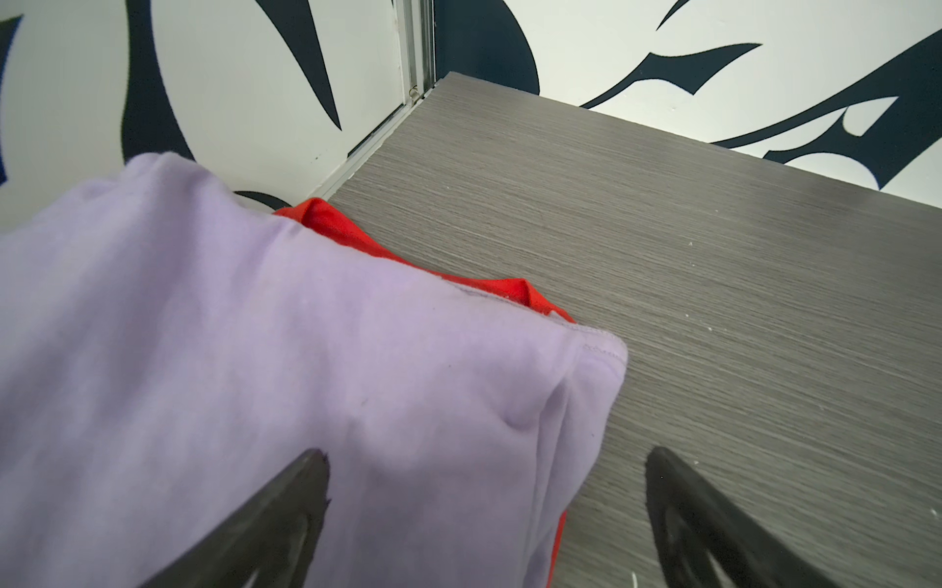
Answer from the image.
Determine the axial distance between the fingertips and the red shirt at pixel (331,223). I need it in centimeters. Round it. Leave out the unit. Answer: 16
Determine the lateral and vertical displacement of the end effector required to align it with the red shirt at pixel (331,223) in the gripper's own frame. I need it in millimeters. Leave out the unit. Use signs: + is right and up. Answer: -100, 20
